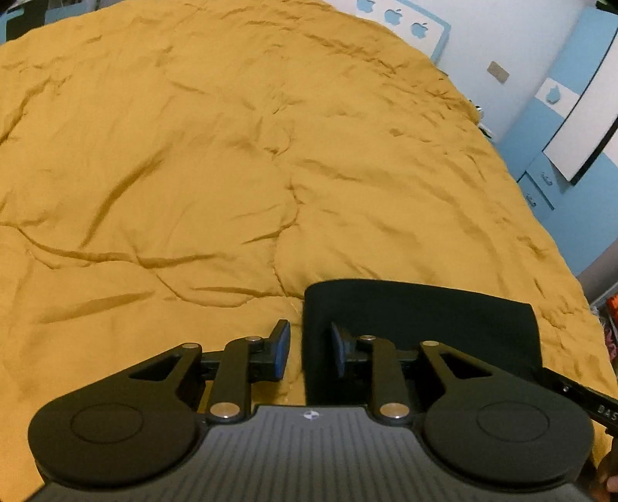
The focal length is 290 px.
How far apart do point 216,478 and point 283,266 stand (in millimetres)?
147

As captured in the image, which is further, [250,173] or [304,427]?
[250,173]

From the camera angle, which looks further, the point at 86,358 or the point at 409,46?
the point at 409,46

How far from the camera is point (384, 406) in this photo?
0.06m

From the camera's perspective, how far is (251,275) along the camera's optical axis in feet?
0.56

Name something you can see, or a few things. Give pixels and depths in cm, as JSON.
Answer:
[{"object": "mustard-yellow bedspread", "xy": [231, 154], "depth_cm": 24.3}, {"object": "pants", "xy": [417, 324], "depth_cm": 16.8}]

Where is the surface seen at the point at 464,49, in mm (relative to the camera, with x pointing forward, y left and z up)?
(1223, -954, 1267)

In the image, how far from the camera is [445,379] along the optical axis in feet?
0.23

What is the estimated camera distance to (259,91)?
0.36 metres

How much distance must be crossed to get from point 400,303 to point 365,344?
0.257 feet

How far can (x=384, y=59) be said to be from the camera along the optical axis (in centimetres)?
88.8

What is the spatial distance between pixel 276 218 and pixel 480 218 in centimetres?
28.3

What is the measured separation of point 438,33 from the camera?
1.15 m

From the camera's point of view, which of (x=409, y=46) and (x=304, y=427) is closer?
(x=304, y=427)

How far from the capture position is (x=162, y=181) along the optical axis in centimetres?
19.5

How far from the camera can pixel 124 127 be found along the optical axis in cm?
21.7

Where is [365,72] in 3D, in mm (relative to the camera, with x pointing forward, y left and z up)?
(709, -169, 541)

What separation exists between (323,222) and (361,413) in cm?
17.7
